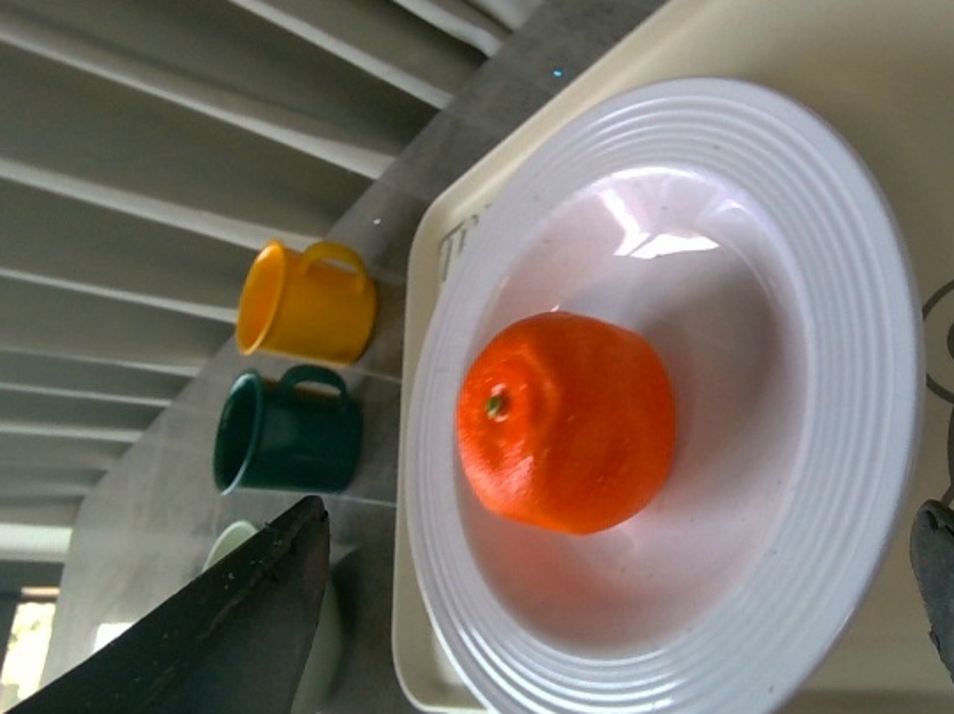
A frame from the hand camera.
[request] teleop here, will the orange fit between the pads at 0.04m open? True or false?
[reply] False.
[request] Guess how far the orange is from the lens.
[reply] 0.208m.
